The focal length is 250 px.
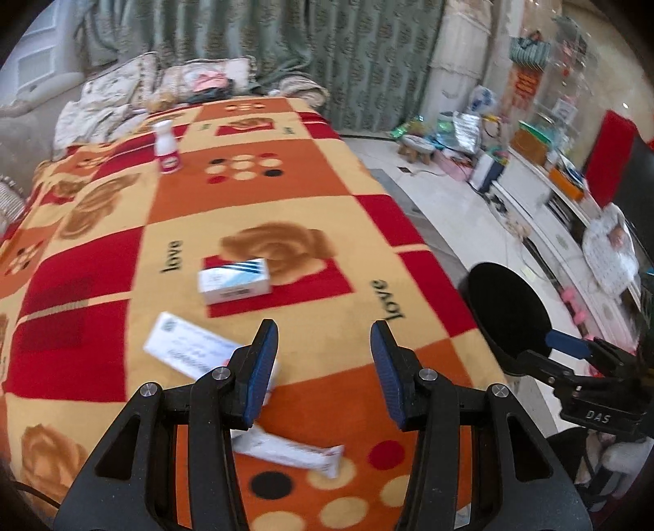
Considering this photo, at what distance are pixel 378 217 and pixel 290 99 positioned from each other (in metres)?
0.805

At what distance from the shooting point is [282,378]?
20.3cm

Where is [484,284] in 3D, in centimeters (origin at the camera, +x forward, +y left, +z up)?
(37.8, -28.1, -3.1)

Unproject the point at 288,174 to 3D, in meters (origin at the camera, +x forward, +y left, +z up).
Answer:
(0.421, 0.062, 0.163)

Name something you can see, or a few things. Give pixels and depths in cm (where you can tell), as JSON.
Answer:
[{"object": "white bottle", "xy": [166, 148], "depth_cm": 37.1}, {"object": "white cabinet", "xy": [544, 196]}, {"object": "patterned blanket", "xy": [245, 204], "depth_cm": 35.4}, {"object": "flat white box", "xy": [192, 349], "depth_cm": 18.9}, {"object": "white wrapper", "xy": [294, 451], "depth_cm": 14.8}, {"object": "white-and-blue box", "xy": [235, 281], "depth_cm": 23.3}]

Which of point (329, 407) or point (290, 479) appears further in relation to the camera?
point (329, 407)

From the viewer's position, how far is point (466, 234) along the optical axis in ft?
3.942

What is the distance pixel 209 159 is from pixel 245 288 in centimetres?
35.4

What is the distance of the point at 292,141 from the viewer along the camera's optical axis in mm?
527

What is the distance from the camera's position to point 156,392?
0.062m

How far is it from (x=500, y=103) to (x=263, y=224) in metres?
2.273

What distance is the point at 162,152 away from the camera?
1.216ft

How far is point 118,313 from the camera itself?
0.213m

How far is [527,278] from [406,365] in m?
1.454

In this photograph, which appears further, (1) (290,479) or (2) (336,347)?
(2) (336,347)

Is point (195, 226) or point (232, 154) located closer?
point (195, 226)

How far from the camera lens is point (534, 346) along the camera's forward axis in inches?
11.82

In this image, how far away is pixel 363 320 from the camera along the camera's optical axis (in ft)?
0.828
